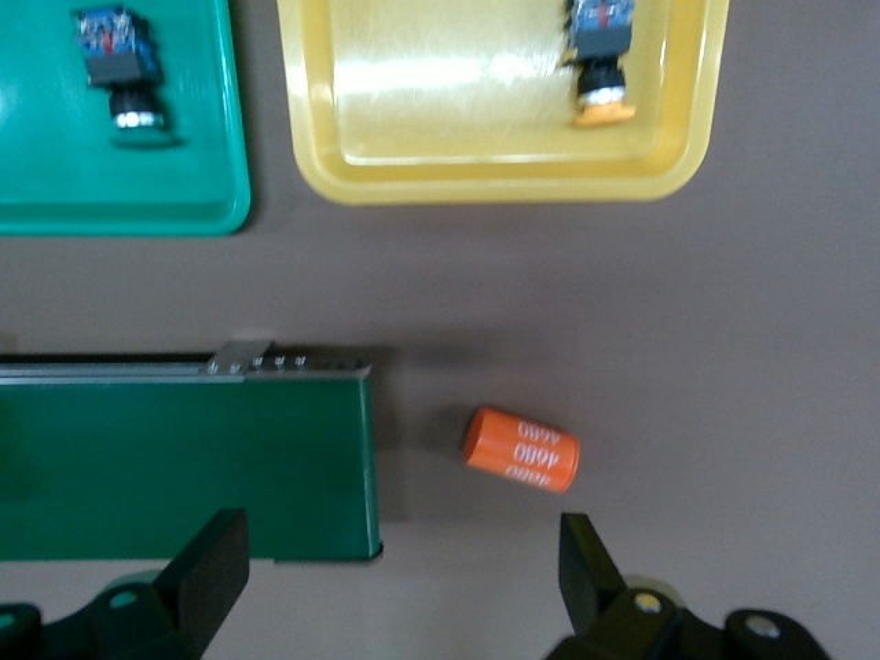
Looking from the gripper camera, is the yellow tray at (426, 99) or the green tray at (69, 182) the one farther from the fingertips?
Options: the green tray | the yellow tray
the green tray
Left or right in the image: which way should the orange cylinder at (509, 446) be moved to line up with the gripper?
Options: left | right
left
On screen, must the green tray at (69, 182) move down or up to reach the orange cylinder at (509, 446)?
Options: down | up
down
